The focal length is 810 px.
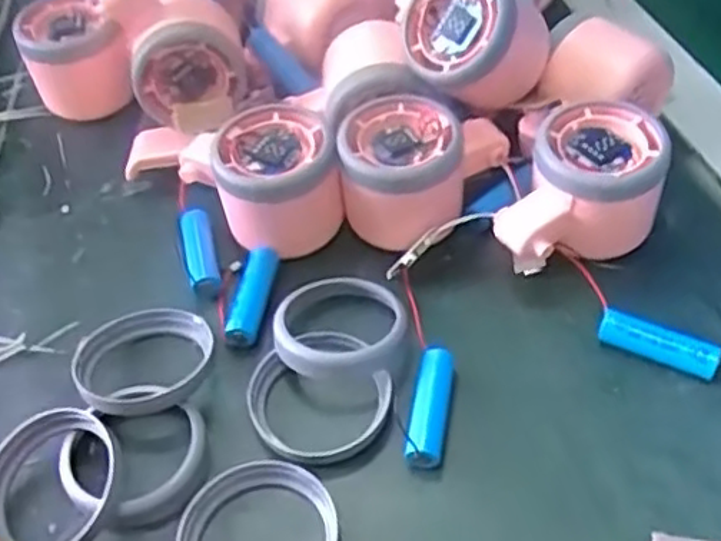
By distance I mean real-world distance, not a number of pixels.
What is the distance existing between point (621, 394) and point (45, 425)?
0.769ft

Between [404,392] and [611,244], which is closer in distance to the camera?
[404,392]

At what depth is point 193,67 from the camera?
1.377ft

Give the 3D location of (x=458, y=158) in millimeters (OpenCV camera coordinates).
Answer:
(45, -51, 368)

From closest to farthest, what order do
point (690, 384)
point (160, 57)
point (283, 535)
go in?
point (283, 535), point (690, 384), point (160, 57)

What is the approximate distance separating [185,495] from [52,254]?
16.4 centimetres

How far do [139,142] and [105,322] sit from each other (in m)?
0.116

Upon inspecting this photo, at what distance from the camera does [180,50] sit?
41.0cm

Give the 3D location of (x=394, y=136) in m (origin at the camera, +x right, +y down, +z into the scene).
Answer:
(0.016, -0.062, 0.375)

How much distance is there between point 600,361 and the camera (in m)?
0.344

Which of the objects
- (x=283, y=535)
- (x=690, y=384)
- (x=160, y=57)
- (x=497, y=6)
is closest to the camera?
(x=283, y=535)

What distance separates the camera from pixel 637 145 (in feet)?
1.176

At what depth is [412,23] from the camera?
15.43 inches

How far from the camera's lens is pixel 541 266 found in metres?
0.374

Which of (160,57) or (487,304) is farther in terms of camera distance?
(160,57)

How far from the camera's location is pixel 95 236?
0.419 meters

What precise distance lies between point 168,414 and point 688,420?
21.3 cm

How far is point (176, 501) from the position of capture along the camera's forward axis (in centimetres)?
31.6

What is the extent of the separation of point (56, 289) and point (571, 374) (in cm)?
24.6

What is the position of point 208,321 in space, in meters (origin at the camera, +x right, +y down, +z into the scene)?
(-0.069, 0.023, 0.369)

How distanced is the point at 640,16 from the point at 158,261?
1.147 feet

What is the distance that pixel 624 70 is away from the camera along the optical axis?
0.390 meters
